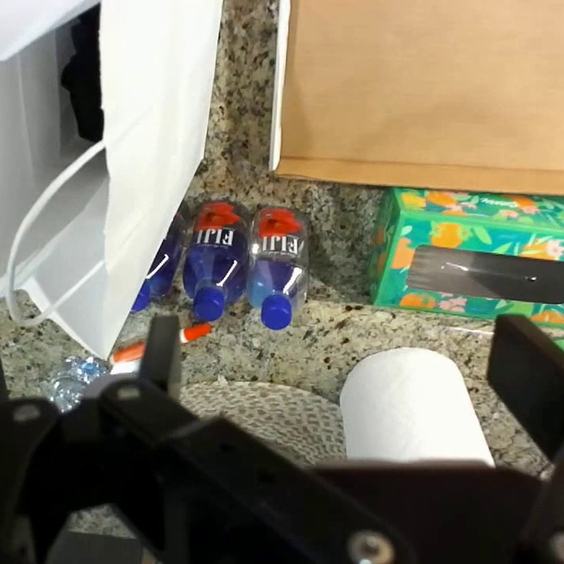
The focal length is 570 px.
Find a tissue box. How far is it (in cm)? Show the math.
Pixel: (481, 255)
Opposite edges: (486, 318), (500, 194)
Apparent span = √((500 − 486)² + (318 − 194)²) = 125 px
Actual span ≈ 13.6 cm
Distance from the camera = focal length × actual span / apparent span = 570 × 13.6 / 125 = 62.0 cm
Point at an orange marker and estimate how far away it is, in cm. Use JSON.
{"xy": [192, 334], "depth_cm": 64.8}
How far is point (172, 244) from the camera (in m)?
0.608
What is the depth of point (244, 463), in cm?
8.8
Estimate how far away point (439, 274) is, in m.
0.617
